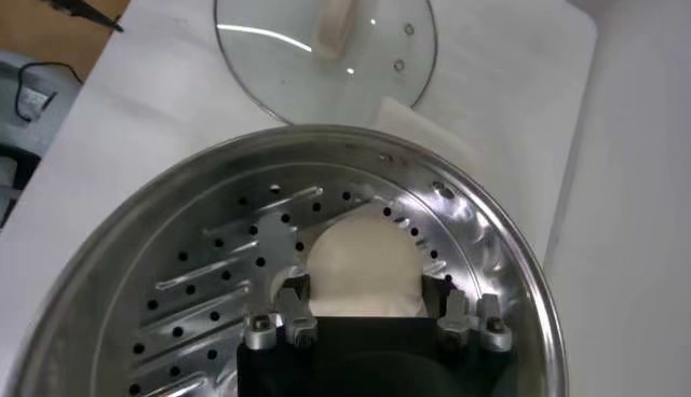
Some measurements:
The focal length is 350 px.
- the spot at pixel 370,122 depth from viewpoint: 44.0 centimeters.
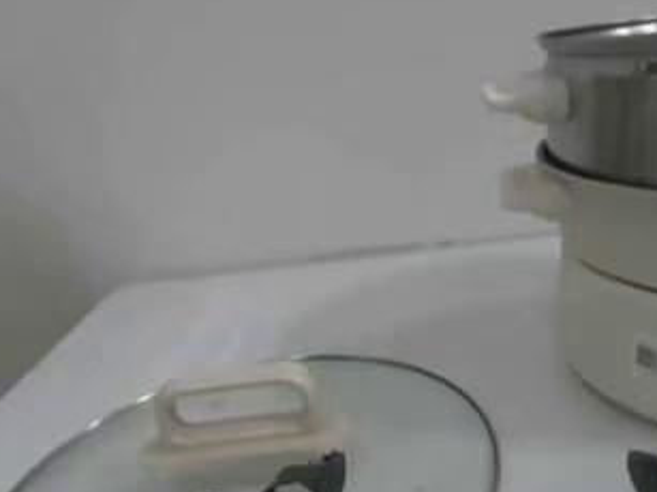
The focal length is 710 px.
- the spot at pixel 97,58 depth from viewpoint: 74.2 centimeters.
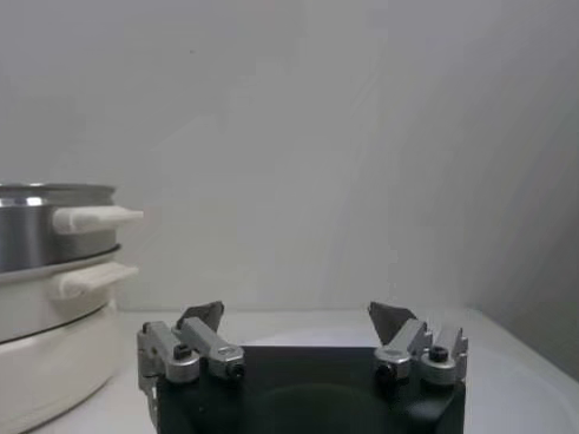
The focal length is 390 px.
- the spot at pixel 20,33 depth from viewpoint: 70.5 centimeters.
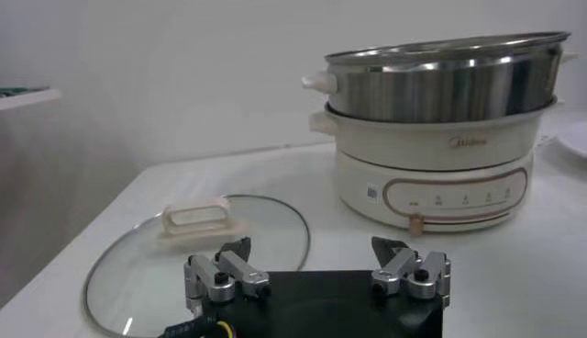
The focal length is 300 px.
- the spot at pixel 314,220 depth from viewpoint: 44.5 centimeters.
